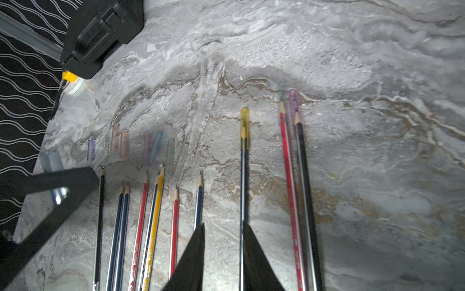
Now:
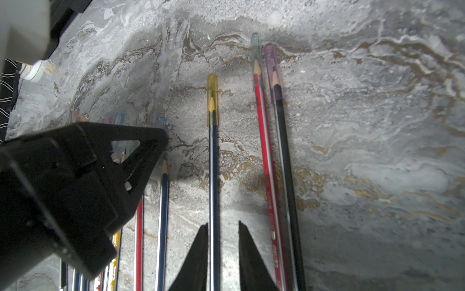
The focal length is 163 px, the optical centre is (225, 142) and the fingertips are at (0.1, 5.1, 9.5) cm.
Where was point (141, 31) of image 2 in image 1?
[181, 66]
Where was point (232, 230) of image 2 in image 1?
[259, 237]
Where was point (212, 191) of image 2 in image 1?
[243, 204]
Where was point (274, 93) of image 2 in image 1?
[296, 129]
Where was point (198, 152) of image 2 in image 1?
[230, 170]
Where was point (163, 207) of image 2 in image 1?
[198, 215]
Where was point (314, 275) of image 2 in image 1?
[328, 277]
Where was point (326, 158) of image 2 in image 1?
[338, 183]
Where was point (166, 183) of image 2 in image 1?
[200, 194]
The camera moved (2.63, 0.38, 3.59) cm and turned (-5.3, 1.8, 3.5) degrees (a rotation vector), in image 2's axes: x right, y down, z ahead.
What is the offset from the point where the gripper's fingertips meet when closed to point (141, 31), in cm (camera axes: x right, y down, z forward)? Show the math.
In image 1: (181, 66)
Lens distortion: small
Without the rotation = (181, 66) rotated by (5.3, -1.8, -3.5) degrees = (168, 49)
Disparity in x = 168 - 141 = 27 px
Pixels from centre = 168 - 225 = -57 px
Depth = (focal length * move right - pixels from centre * move ahead) / disparity = (163 * 2.63 - (-57) * 3.59) / 27 = (428.69 - (-204.63)) / 27 = 633.32 / 27 = 23.5 cm
Right of the camera: about -12.0 cm
Down from the camera: about -14.9 cm
From the fingertips = (right, down, depth) - fingertips = (-12.0, -14.9, 23.5) - (0.1, 5.1, 9.5) = (-12.1, -20.0, 14.0) cm
Is that point where the fingertips would close? no
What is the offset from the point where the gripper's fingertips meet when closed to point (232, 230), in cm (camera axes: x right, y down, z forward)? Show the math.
In image 1: (259, 237)
Lens distortion: small
Without the rotation = (259, 237) rotated by (5.3, -1.8, -3.5) degrees = (257, 215)
Disparity in x = 257 - 232 = 25 px
Pixels from centre = 257 - 225 = 32 px
Depth = (focal length * move right - pixels from centre * move ahead) / disparity = (163 * 2.63 - 32 * 3.59) / 25 = (428.69 - 114.88) / 25 = 313.81 / 25 = 12.6 cm
Right of the camera: about 0.6 cm
Down from the camera: about 6.4 cm
From the fingertips = (right, down, depth) - fingertips = (0.6, 6.4, 12.6) - (0.1, 5.1, 9.5) = (0.5, 1.3, 3.1) cm
Is that point where the fingertips would close? no
